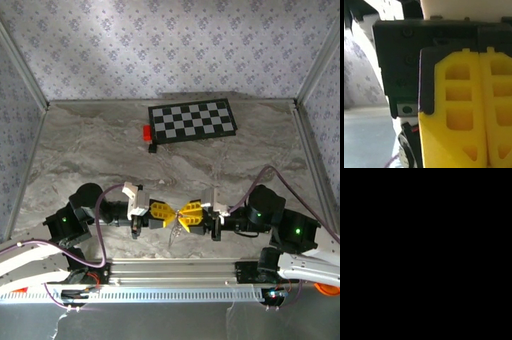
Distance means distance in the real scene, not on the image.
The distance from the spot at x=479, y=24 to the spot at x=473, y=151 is 0.076 metres.
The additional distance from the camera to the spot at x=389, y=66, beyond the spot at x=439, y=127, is 0.054 metres.
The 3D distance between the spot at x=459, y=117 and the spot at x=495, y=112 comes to 0.014 metres.
